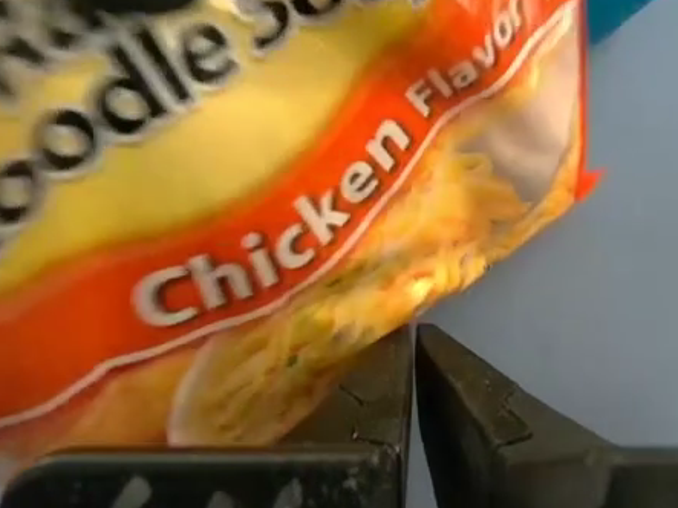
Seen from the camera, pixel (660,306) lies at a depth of 130 mm.
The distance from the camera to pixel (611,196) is 136 mm.
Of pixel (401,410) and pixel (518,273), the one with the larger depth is pixel (518,273).
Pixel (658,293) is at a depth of 131 mm.
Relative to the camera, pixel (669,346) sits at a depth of 129 mm.
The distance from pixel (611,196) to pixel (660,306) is 33 mm.
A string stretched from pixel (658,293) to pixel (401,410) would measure 103 mm.
